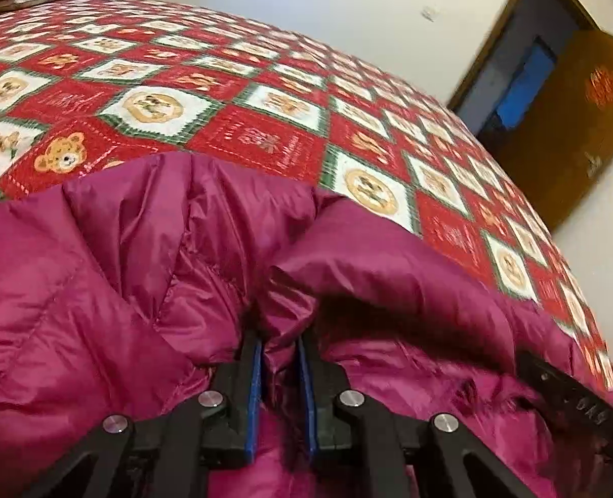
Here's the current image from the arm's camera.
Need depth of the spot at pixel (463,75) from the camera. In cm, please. It's roughly 173.4 cm from the lens.
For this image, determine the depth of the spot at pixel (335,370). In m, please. The depth is 0.091 m.
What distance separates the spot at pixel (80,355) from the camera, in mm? Roughly 77 mm from the viewpoint.
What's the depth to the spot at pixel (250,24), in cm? Roughly 76.9 cm.
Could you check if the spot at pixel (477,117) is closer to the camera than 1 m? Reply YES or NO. NO
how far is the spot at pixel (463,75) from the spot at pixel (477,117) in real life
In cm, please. They're about 213.9 cm apart.
